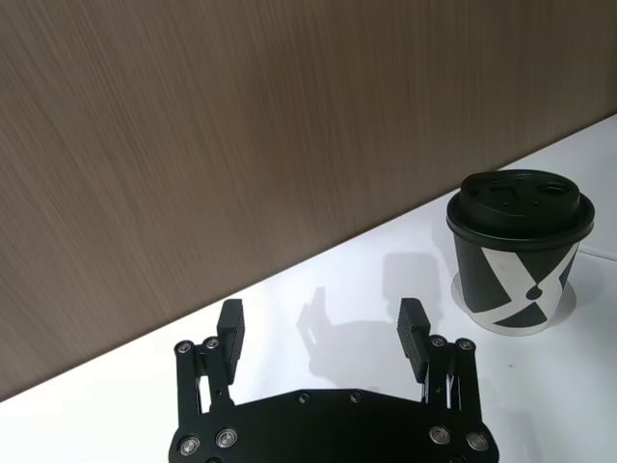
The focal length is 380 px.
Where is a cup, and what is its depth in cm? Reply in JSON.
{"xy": [520, 251], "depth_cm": 22.6}
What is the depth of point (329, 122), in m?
0.381
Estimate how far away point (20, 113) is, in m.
0.266
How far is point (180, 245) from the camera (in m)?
0.360
